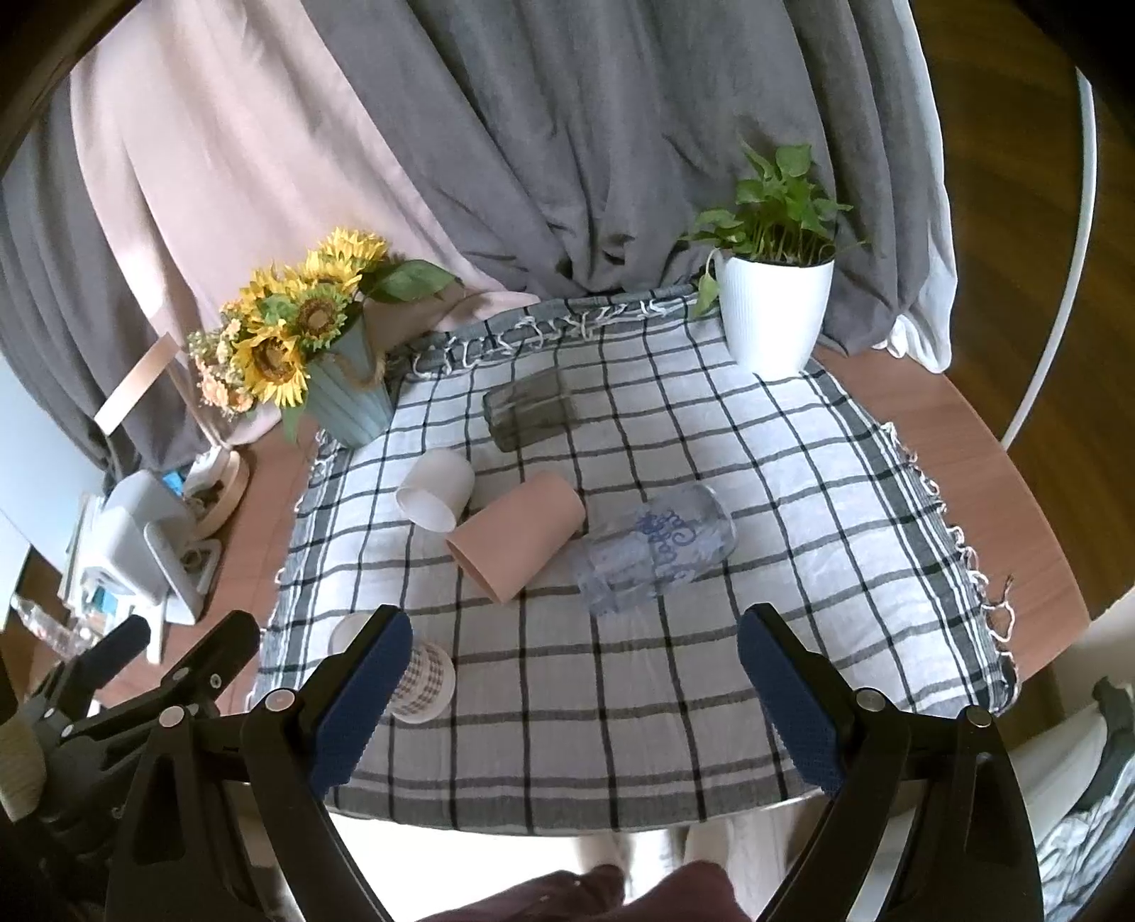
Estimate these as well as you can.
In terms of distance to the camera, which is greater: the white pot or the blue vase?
blue vase
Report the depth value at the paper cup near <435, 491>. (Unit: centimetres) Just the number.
39.1
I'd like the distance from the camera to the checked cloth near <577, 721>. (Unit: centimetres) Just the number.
29.3
